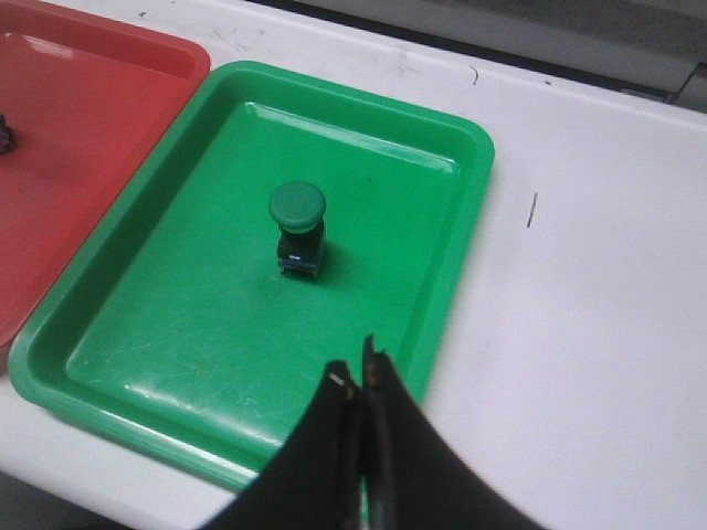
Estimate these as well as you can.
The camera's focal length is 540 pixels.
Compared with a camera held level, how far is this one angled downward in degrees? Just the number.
60
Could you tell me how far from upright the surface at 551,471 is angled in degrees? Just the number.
90
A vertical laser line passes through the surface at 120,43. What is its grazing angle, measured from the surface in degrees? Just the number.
18
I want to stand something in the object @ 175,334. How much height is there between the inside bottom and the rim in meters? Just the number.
0.028
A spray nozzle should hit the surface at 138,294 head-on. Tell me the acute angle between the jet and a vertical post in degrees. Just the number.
0
